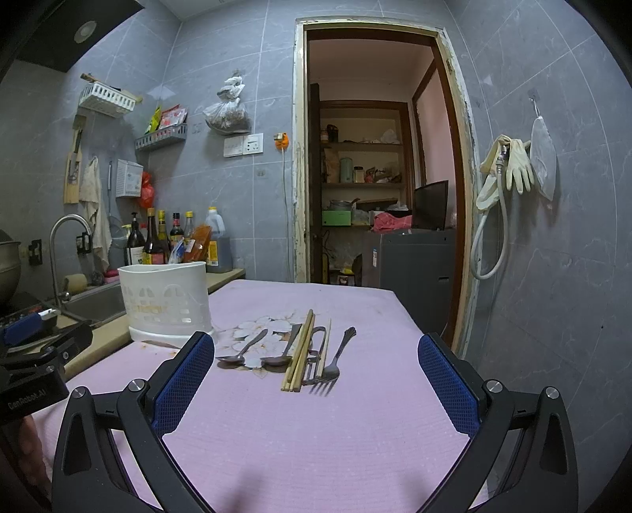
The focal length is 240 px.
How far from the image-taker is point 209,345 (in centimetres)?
10.1

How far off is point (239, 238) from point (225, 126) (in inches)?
18.11

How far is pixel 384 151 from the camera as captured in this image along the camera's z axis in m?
2.053

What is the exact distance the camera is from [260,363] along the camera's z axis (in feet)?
0.988

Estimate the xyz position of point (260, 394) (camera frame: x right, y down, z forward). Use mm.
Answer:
(-59, 147, 239)

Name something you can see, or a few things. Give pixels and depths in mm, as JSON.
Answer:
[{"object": "open doorway", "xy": [375, 177], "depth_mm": 2064}]

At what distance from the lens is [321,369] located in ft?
0.946

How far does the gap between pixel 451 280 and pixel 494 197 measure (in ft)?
2.210

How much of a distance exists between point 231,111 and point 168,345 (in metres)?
0.847

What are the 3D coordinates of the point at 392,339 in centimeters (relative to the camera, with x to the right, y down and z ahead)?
(12.5, 12.1, 35.5)

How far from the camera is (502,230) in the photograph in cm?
74.1

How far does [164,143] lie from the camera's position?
0.853m

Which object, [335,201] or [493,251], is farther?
[335,201]

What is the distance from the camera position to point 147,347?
31.0 centimetres

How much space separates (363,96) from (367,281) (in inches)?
67.61

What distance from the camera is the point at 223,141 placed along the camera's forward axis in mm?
875

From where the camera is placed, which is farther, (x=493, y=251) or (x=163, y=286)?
(x=493, y=251)

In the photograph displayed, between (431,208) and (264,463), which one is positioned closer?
(264,463)
